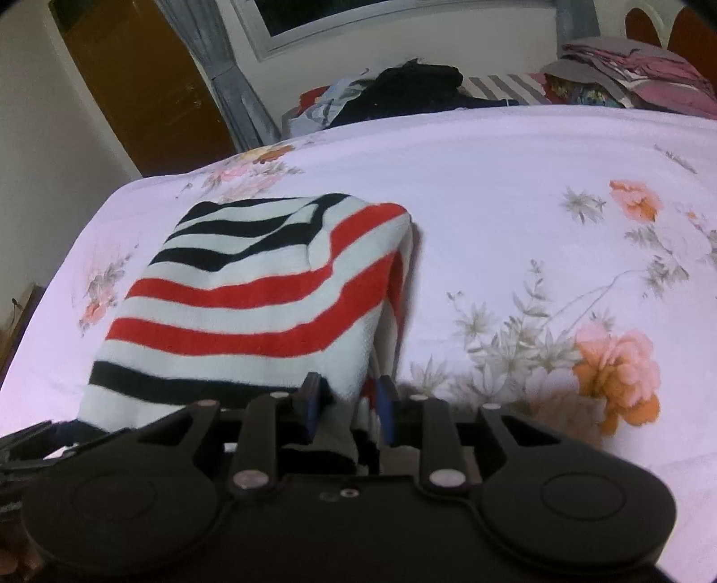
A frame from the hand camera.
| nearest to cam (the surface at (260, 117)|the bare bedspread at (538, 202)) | the bare bedspread at (538, 202) |
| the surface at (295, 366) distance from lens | 15.4cm |
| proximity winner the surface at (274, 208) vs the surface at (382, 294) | the surface at (382, 294) |
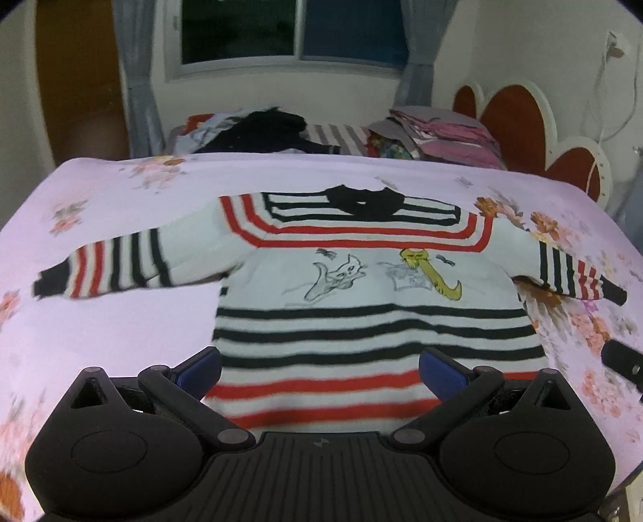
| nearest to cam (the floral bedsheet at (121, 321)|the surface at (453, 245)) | the floral bedsheet at (121, 321) |
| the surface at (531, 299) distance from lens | 41.1cm |
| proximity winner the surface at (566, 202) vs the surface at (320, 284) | the surface at (320, 284) |
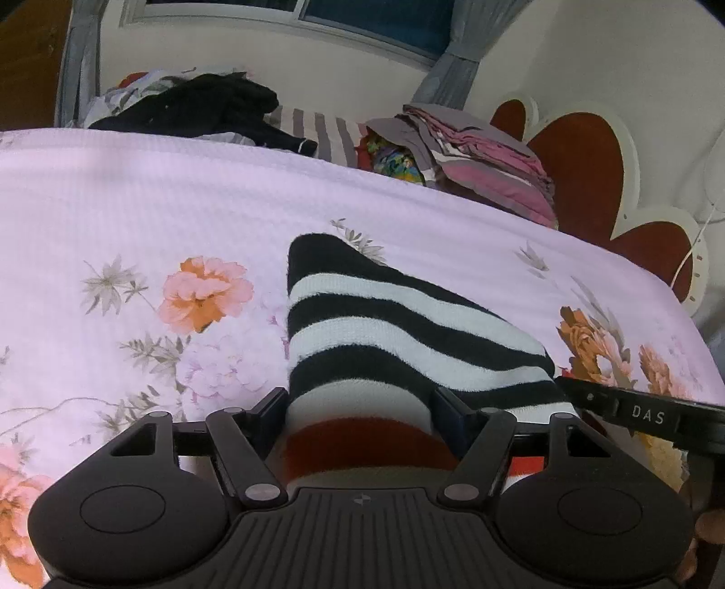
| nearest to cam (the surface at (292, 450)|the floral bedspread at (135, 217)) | the surface at (292, 450) |
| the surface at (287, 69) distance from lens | 126.9cm |
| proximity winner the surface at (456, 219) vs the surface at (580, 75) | the surface at (456, 219) |
